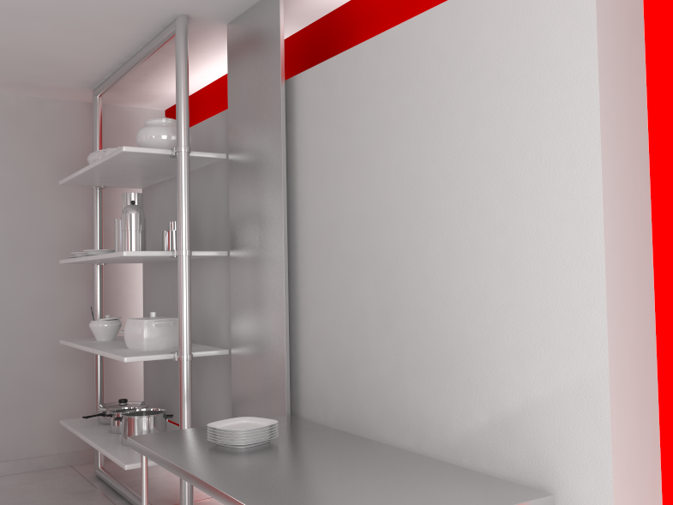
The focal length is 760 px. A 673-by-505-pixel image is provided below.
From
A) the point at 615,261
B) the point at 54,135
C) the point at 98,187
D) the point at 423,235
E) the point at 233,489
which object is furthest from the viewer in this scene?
the point at 54,135

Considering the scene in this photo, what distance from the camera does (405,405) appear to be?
8.92 ft

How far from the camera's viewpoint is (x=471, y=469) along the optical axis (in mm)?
2418

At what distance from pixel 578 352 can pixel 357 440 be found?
1.05 meters

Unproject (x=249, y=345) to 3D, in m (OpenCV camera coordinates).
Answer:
(-0.42, 0.45, 3.69)

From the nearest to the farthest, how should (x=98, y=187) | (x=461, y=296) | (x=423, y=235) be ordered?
(x=461, y=296)
(x=423, y=235)
(x=98, y=187)

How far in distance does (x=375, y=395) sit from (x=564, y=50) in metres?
1.45

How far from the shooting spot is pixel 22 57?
14.8 ft

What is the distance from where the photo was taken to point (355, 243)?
3.01m

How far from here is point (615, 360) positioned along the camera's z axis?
6.45ft

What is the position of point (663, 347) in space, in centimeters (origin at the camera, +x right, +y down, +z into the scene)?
(94, 27, 215)

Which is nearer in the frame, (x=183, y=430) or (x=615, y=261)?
(x=615, y=261)

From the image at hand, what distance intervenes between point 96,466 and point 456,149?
3.74m

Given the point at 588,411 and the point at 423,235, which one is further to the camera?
the point at 423,235

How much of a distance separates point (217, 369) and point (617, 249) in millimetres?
2714

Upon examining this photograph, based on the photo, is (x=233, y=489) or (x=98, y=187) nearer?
(x=233, y=489)

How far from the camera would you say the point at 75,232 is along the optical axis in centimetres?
555

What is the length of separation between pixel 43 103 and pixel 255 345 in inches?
115

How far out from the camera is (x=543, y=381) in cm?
215

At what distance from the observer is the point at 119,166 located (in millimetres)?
4236

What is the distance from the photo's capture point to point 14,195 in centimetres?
535

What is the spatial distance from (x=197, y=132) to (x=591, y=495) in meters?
3.19

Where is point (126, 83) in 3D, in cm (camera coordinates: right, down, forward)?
(-139, -112, 511)
